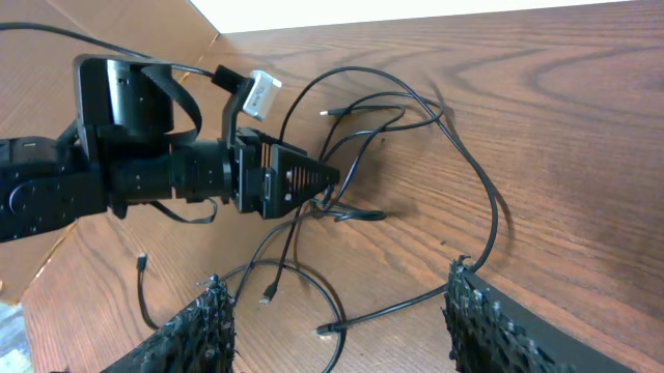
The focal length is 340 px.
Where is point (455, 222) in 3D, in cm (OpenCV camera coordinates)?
(12.1, 3.6, 32.0)

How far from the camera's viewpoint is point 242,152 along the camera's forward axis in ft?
0.96

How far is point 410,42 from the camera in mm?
480

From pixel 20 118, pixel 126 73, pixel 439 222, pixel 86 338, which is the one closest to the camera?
pixel 126 73

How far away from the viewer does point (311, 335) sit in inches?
13.40

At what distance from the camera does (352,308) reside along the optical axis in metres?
0.33

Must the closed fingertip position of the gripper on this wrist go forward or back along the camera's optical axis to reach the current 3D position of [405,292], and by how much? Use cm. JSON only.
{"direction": "forward", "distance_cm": 21.7}

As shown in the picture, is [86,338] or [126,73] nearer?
[126,73]

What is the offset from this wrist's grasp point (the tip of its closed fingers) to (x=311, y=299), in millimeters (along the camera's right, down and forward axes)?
(-18, 89, 265)

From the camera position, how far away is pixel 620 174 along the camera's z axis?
10.55 inches

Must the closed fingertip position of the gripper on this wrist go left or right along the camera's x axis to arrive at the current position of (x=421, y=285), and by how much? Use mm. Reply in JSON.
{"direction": "right", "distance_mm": 85}

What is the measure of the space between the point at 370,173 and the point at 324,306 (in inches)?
6.27

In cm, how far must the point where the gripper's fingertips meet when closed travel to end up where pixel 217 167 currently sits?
24.2

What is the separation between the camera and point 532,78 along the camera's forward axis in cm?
35.2

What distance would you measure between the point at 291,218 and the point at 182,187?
16.3 centimetres

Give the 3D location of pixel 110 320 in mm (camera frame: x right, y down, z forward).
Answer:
(-347, 217, 530)

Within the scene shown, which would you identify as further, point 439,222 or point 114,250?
point 114,250

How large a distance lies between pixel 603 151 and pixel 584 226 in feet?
0.23

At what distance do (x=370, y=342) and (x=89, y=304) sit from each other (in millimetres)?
542

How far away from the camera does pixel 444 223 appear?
325 millimetres

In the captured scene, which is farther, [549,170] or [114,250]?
[114,250]

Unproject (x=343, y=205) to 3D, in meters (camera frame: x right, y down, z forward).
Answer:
(0.018, 0.025, 0.395)

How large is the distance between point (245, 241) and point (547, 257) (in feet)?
1.14

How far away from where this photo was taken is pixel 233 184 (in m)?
0.32

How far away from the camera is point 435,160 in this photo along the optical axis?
1.196ft

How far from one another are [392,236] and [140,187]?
0.24 meters

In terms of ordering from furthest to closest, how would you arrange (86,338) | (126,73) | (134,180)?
1. (86,338)
2. (134,180)
3. (126,73)
